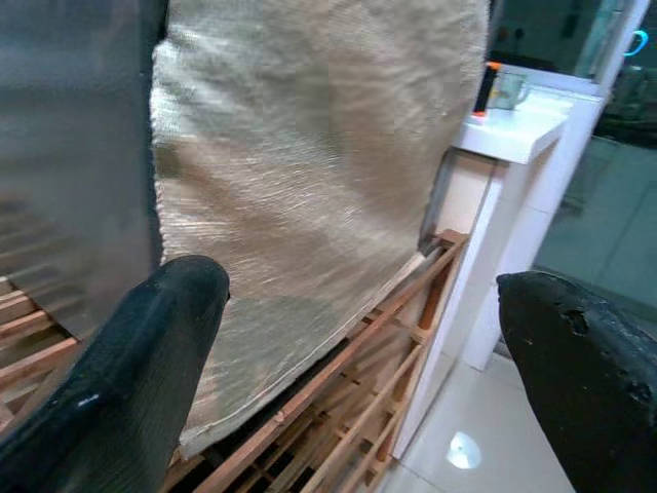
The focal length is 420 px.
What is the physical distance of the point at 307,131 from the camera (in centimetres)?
21.1

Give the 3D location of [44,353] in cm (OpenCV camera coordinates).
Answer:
(-20.9, 8.3, 30.6)

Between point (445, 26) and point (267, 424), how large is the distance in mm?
307

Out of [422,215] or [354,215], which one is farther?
[422,215]

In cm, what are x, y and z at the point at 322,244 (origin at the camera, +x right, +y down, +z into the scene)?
(-0.2, 0.2, 26.3)

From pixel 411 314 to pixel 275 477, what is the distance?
0.34 m

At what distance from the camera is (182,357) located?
0.08m

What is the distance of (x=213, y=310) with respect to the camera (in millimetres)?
93

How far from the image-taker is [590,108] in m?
0.89

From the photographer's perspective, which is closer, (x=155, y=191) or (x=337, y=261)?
(x=155, y=191)

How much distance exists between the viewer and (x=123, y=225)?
0.21 m

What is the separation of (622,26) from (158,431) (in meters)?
1.09

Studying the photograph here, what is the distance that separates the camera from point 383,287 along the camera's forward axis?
0.40 metres

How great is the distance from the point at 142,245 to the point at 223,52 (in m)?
0.10

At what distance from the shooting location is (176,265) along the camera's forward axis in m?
0.09

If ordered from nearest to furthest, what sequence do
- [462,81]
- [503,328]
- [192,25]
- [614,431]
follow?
[614,431] → [503,328] → [192,25] → [462,81]

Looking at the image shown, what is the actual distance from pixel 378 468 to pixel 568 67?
976 mm

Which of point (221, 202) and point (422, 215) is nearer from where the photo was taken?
point (221, 202)

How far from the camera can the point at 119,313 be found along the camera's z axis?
0.07m

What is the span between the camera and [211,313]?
0.09 m

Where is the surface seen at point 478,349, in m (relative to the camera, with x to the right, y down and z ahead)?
(0.446, 0.314, 1.197)

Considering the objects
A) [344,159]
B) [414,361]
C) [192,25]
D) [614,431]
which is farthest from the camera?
[414,361]

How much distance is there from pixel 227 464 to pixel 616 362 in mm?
252
